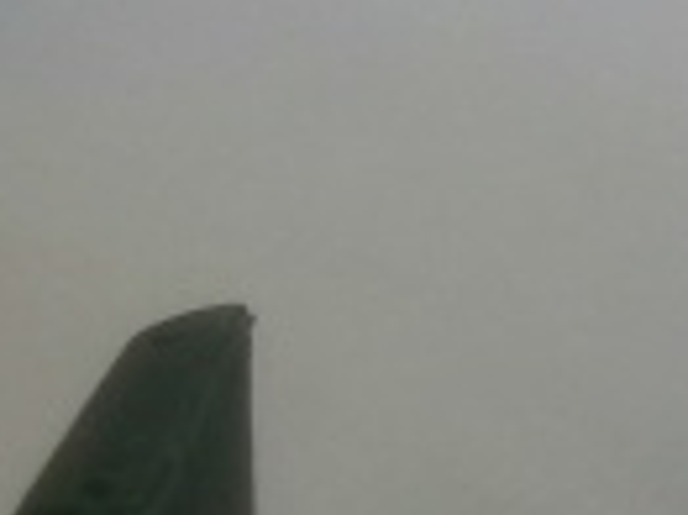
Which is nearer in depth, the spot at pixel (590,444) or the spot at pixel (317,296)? The spot at pixel (590,444).
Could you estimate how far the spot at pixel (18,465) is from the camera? About 234 mm.
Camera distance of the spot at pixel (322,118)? About 312 mm.
